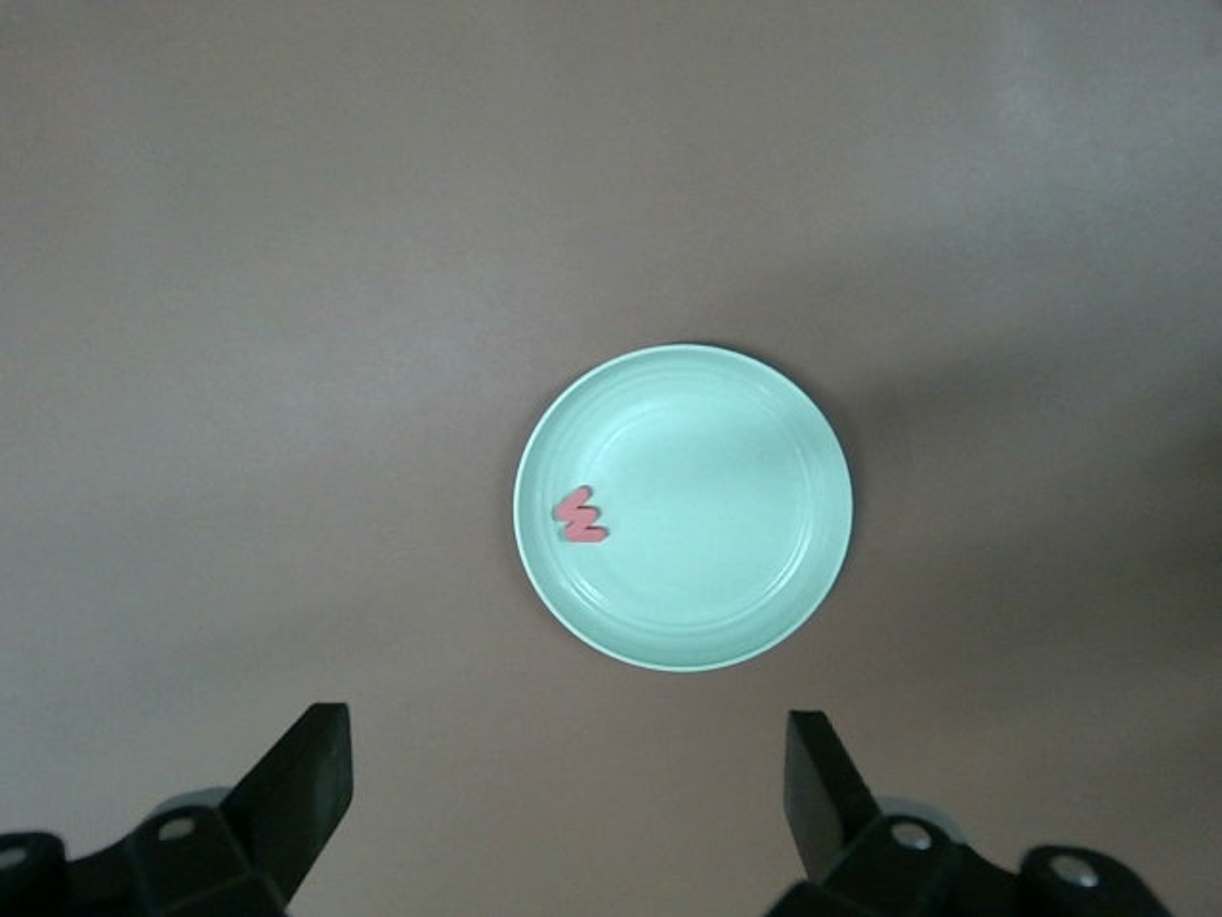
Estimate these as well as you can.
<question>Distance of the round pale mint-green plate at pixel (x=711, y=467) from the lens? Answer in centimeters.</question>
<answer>45.4</answer>
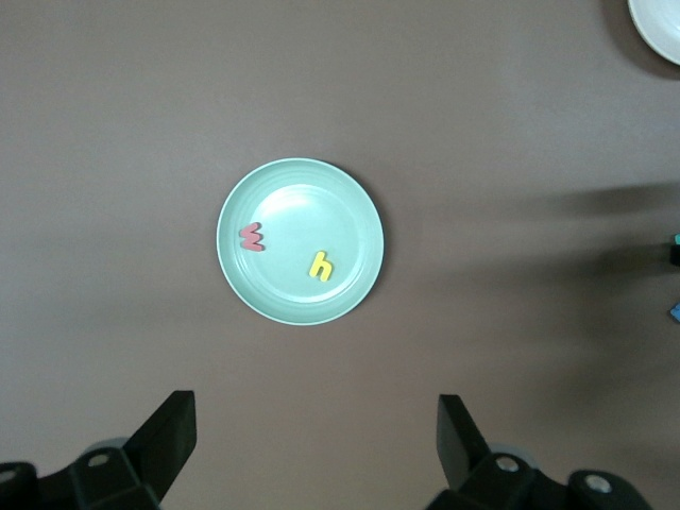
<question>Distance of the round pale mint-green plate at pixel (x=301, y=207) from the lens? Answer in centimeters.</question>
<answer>49.9</answer>
